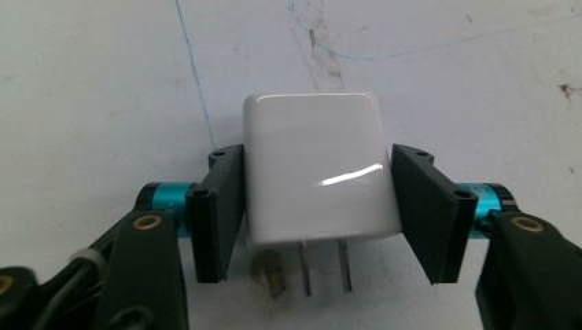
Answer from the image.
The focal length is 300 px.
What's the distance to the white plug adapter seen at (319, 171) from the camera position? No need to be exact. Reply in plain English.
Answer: The white plug adapter seen at (319, 171) sits about 9 centimeters away.
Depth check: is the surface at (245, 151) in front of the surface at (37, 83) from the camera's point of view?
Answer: yep
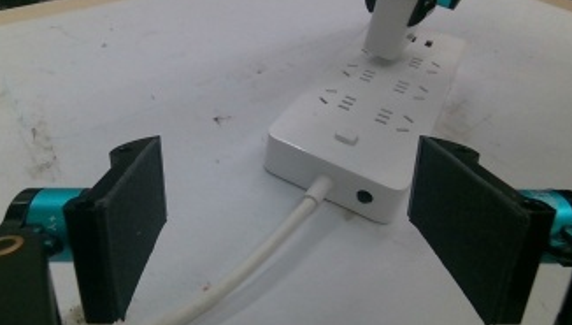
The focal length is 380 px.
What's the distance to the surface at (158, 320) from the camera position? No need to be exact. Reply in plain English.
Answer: The surface at (158, 320) sits about 17 centimeters away.
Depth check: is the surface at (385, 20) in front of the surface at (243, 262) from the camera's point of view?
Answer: nope
